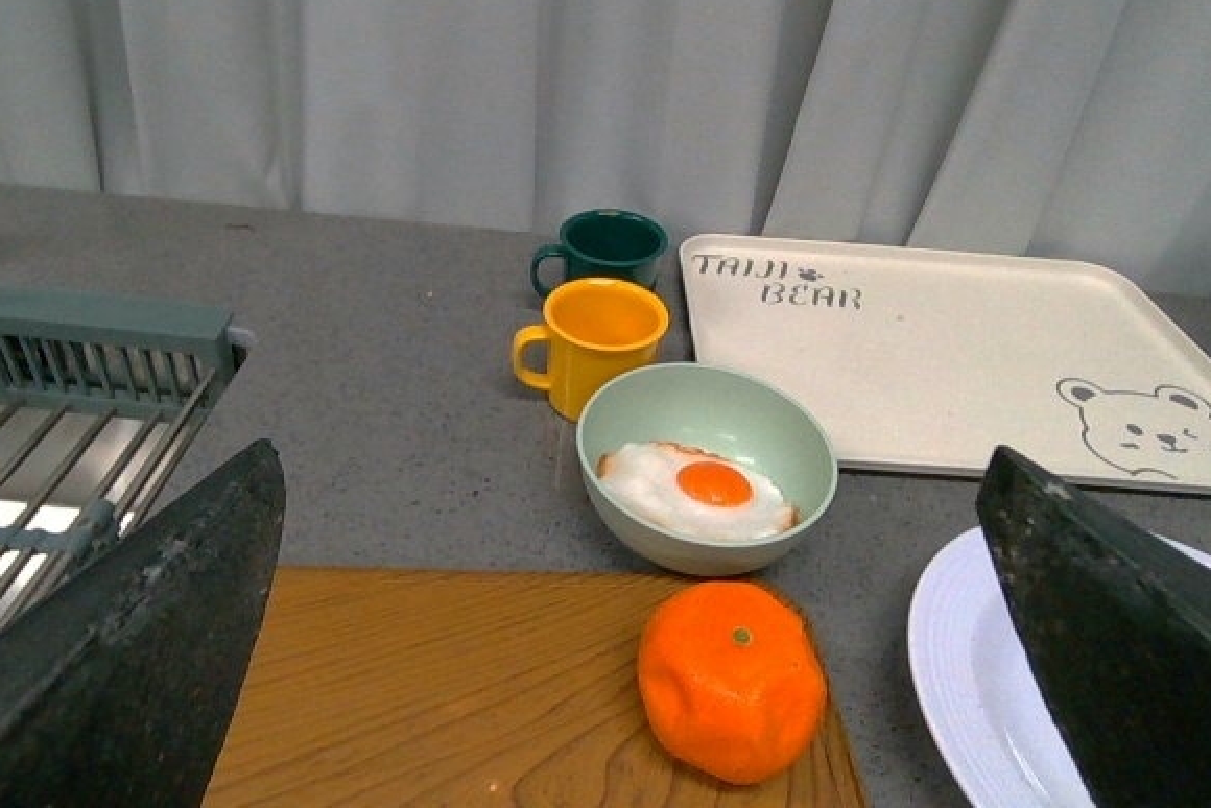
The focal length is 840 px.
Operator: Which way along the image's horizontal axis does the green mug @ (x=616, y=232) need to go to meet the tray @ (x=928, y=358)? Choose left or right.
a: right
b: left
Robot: a
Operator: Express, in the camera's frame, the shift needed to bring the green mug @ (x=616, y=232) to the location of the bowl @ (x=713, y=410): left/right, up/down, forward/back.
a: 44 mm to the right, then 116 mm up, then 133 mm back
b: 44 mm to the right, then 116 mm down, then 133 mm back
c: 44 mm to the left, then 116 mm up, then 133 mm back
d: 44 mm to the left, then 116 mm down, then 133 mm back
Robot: b
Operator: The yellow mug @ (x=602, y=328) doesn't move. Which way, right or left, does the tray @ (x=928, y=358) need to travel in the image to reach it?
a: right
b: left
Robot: b
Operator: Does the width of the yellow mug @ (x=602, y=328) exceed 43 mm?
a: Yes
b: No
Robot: a
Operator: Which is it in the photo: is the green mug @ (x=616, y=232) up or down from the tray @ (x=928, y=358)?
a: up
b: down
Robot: a
